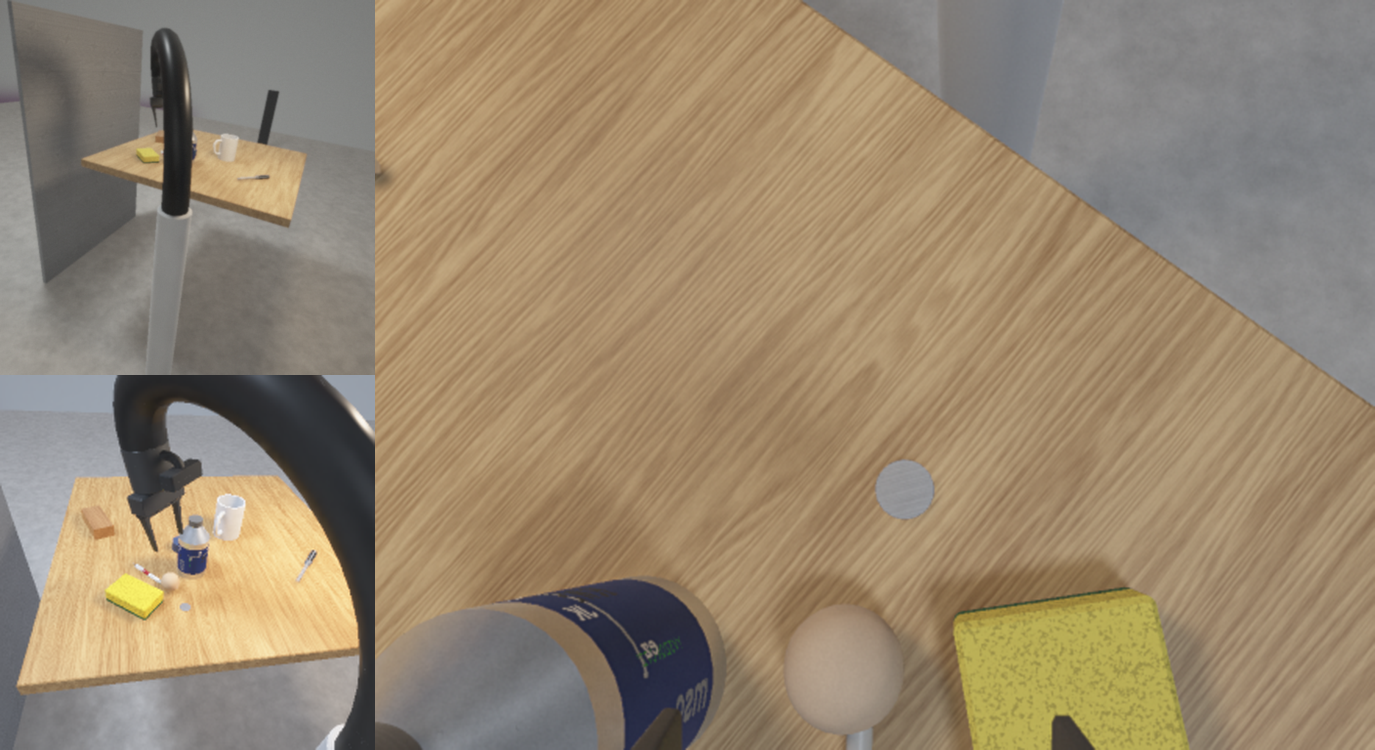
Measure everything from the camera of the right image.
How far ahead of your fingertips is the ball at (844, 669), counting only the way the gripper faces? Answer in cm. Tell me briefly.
About 9.7 cm along the axis.

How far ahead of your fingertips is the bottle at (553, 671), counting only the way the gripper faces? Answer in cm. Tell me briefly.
About 4.7 cm along the axis.

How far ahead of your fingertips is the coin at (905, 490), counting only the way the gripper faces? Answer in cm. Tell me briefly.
About 14.3 cm along the axis.

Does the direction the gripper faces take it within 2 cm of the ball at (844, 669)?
no

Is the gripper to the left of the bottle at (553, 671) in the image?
no

